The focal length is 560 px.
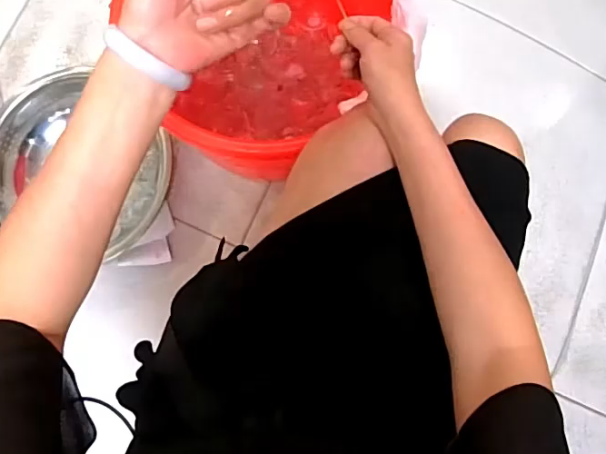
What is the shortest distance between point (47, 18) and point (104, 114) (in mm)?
786

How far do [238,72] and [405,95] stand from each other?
418mm

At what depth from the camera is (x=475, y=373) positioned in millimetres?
370

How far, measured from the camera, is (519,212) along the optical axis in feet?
1.659

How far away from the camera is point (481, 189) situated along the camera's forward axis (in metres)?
0.497

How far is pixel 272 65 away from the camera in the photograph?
795 mm

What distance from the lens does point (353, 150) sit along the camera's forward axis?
49.9cm

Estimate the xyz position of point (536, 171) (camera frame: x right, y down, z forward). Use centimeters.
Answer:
(41.0, -9.3, 90.7)

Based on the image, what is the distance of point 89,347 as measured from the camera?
832mm

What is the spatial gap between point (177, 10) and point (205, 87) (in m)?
0.515

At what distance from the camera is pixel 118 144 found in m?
0.326

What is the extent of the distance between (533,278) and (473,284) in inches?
21.97

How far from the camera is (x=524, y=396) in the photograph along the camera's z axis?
0.348 meters

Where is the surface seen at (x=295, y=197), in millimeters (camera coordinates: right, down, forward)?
(-7, -28, 529)

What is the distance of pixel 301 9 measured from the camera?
0.797 meters

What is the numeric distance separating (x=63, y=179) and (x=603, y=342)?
92.0cm

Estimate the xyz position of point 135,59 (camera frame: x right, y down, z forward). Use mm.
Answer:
(-96, -100, 307)
